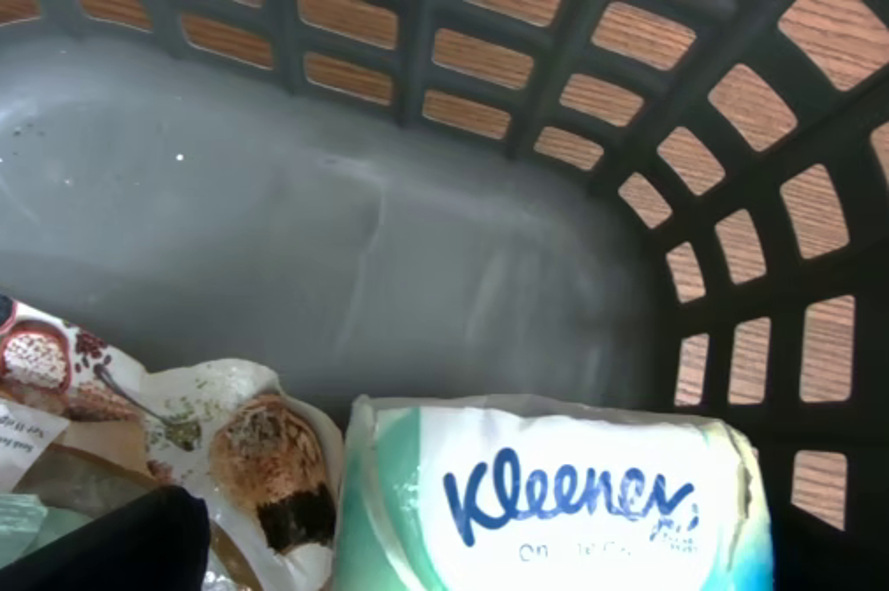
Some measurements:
How far left or right should I steer the arm to line up with the Kleenex tissue pack @ (546, 516)? -> Estimate: 1.0 cm to the right.
Estimate the distance between the camera and the Kleenex tissue pack @ (546, 516). -> Close to 6.3 cm.
How far should the fingers shift up or down, in the wrist frame, to be in line with the Kleenex tissue pack @ (546, 516)? -> 2.5 cm up in the wrist view.
